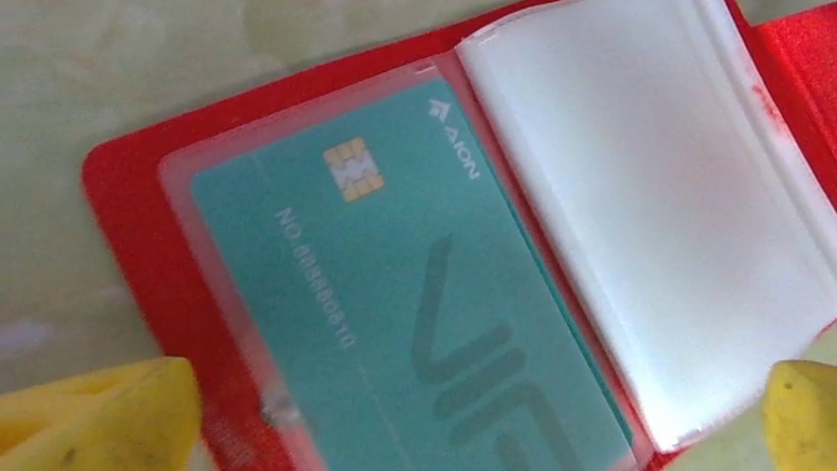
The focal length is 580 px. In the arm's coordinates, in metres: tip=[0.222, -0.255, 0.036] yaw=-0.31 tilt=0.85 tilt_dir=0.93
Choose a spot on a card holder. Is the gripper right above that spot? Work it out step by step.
Card holder: at (148, 203)
Spot straight below the gripper: (448, 351)
Offset right in the picture ≈ -0.056 m
Offset up in the picture ≈ 0.024 m
Picture right, in the arm's axes = (cos(yaw), sin(yaw)) = (cos(-0.31), sin(-0.31)) = (0.952, -0.305)
Picture up, in the arm's axes = (-sin(yaw), cos(yaw)) = (0.305, 0.952)
Move = offset right * picture right + offset up * picture up = -0.056 * (0.952, -0.305) + 0.024 * (0.305, 0.952) = (-0.046, 0.040) m
Goal = tip + move = (0.222, -0.255) + (-0.046, 0.040) = (0.176, -0.215) m
Distance to move = sqrt((-0.046)^2 + 0.040^2) = 0.061 m
Lined up (within 0.02 m)? 0.061 >= 0.02, so no
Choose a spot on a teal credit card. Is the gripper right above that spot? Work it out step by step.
Teal credit card: at (428, 306)
Spot straight below the gripper: (448, 351)
Offset right in the picture ≈ -0.005 m
Offset up in the picture ≈ 0.008 m
Picture right, in the arm's axes = (cos(yaw), sin(yaw)) = (cos(-0.31), sin(-0.31)) = (0.952, -0.305)
Picture up, in the arm's axes = (-sin(yaw), cos(yaw)) = (0.305, 0.952)
Move = offset right * picture right + offset up * picture up = -0.005 * (0.952, -0.305) + 0.008 * (0.305, 0.952) = (-0.002, 0.009) m
Goal = tip + move = (0.222, -0.255) + (-0.002, 0.009) = (0.220, -0.246) m
Distance to move = sqrt((-0.002)^2 + 0.009^2) = 0.009 m
Lined up (within 0.02 m)? 0.009 < 0.02, so yes
